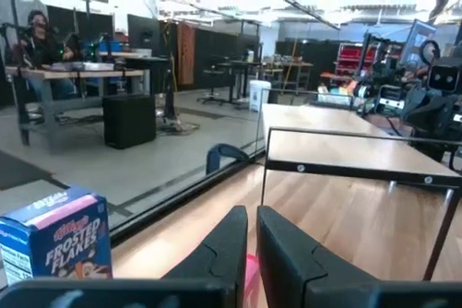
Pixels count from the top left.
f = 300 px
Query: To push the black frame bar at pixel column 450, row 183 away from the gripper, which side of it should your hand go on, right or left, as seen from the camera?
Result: Left.
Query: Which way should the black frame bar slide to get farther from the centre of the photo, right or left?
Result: Right.
